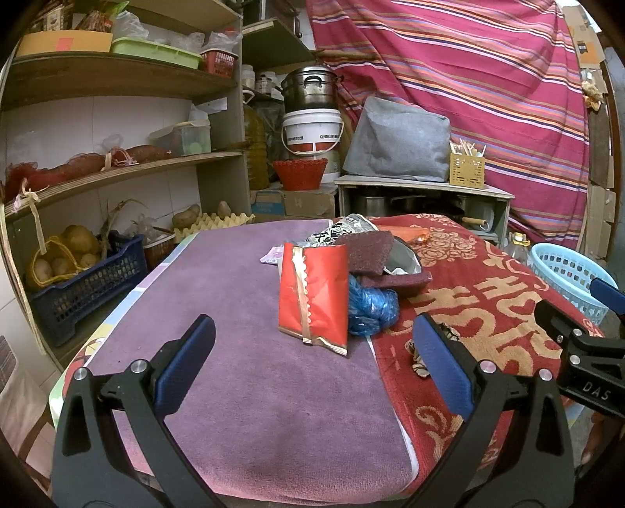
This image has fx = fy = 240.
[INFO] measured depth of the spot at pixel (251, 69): 99.6cm
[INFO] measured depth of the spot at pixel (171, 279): 36.7cm
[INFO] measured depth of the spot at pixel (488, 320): 22.1cm
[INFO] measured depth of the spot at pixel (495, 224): 81.3cm
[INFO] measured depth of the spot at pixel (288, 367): 20.1cm
